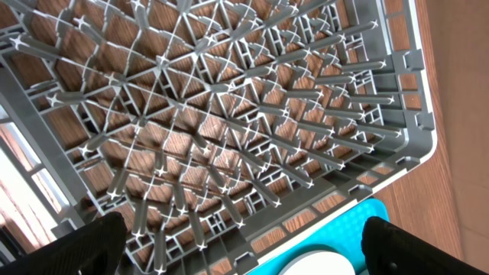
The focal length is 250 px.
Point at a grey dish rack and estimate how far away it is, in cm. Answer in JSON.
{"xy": [384, 109], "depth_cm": 42.8}
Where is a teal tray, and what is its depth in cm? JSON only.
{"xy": [337, 237], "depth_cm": 47.7}
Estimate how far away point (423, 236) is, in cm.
56.5
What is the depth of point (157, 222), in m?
0.358
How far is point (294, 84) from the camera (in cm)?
38.2
